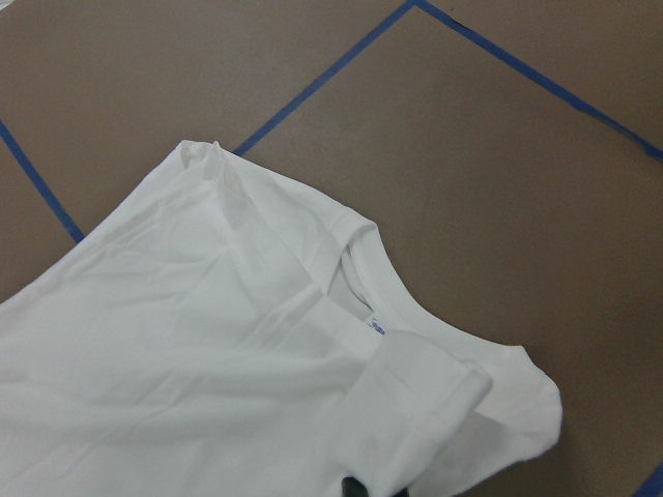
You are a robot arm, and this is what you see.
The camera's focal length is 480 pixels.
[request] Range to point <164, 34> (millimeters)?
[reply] Its depth is about 521mm.
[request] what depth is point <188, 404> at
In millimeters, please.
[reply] The camera is 362mm from point <188, 404>.
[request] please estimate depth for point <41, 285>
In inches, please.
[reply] It's about 16.7in away.
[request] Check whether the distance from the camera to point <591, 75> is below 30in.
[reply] yes
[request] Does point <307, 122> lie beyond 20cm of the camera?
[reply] yes
